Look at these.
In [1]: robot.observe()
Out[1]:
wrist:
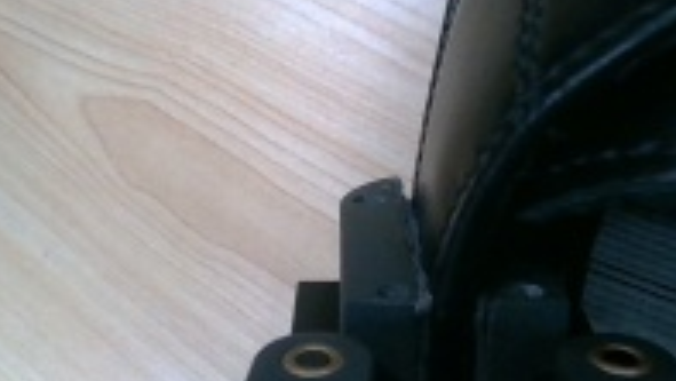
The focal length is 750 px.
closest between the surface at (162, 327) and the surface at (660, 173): surface at (660, 173)
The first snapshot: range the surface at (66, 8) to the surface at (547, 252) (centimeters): 19.2
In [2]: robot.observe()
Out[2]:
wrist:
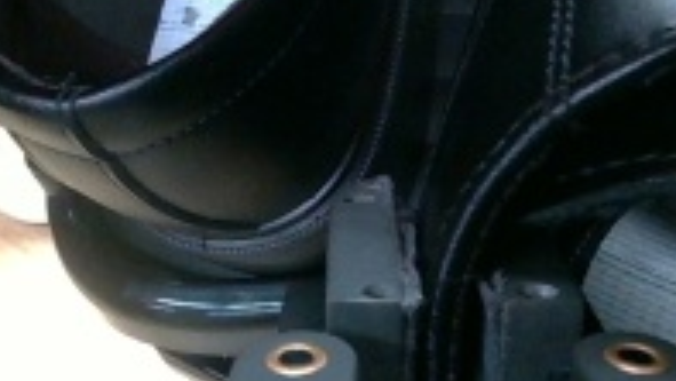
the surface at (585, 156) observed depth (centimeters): 8.2
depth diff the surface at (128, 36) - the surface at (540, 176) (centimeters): 10.3
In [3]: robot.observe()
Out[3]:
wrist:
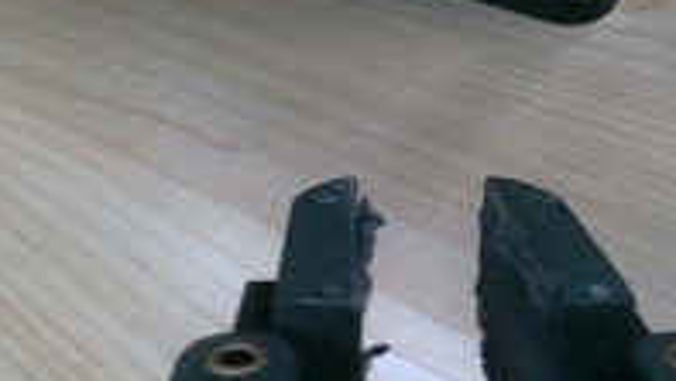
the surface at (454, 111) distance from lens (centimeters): 20.7
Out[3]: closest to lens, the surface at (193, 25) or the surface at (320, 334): surface at (320, 334)
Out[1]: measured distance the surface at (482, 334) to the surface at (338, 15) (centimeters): 12.7
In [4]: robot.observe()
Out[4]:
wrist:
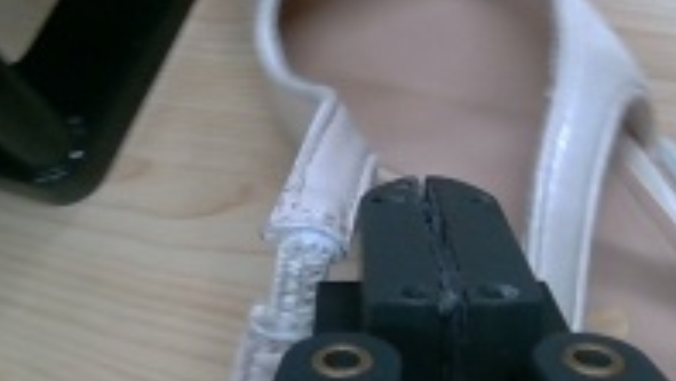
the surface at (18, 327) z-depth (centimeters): 20.0
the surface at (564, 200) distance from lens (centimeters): 13.8
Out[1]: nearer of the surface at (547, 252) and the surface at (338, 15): surface at (547, 252)
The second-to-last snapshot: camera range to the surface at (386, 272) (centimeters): 18.6
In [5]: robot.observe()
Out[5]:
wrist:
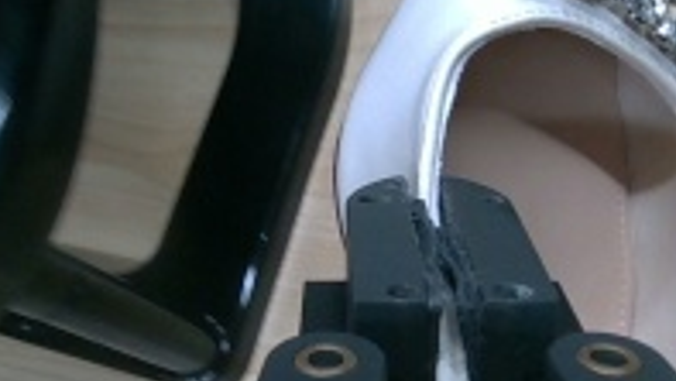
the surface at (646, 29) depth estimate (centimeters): 14.4
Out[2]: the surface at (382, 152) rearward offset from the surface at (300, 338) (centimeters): 8.7
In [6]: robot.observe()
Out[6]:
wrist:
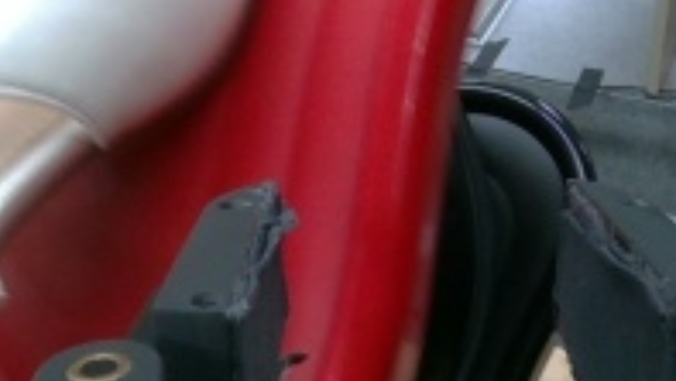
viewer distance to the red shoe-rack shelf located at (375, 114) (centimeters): 14.5
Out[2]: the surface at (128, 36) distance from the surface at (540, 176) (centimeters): 13.2
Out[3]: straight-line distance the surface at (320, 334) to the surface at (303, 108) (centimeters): 15.1
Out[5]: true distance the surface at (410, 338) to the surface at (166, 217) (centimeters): 19.1
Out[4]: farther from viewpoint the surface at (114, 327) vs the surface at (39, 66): surface at (39, 66)
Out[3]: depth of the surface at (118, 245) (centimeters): 21.2
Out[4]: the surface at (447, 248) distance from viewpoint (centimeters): 9.5
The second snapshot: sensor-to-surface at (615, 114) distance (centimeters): 8.0
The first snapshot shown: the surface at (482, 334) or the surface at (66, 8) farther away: surface at (66, 8)
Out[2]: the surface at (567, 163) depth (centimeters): 8.3
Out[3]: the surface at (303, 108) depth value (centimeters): 22.2
